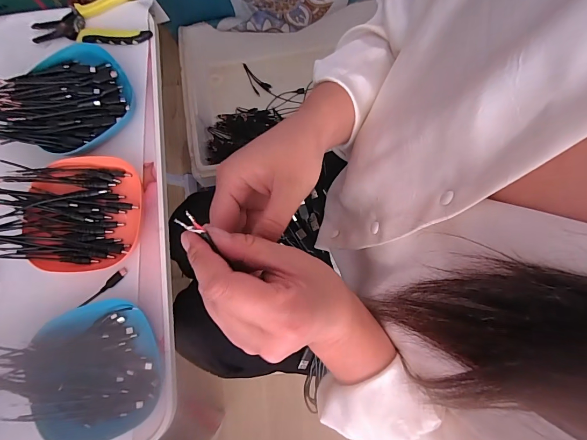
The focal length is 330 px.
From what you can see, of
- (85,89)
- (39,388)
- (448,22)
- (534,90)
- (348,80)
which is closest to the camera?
(534,90)

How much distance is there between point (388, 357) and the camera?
0.833 ft

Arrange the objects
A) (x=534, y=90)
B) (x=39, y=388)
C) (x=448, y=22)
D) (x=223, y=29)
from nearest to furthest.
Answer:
(x=534, y=90)
(x=448, y=22)
(x=39, y=388)
(x=223, y=29)

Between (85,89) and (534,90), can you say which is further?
(85,89)

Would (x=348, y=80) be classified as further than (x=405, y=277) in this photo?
Yes

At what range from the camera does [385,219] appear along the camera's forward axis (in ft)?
0.869

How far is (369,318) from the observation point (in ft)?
0.843

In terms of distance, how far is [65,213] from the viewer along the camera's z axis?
41.2cm

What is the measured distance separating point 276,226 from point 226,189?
0.148 feet

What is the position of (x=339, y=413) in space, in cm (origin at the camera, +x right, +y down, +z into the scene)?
(3.8, 15.8, 27.3)

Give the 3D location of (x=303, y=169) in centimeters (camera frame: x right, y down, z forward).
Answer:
(0.8, -3.9, 25.5)

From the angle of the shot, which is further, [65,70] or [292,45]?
[292,45]

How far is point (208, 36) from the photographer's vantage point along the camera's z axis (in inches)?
35.73

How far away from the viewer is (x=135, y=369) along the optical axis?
38.3cm

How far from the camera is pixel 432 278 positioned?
21.4cm

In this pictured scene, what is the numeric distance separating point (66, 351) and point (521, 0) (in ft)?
1.634

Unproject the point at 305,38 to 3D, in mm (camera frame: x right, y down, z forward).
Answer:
(38, -548, 1008)

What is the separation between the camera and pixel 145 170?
0.442m

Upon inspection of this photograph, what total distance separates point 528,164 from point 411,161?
3.32 inches

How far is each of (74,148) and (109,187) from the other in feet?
0.203

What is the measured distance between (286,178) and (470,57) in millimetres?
141

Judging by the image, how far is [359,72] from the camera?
0.293 meters

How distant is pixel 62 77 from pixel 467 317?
0.532 metres
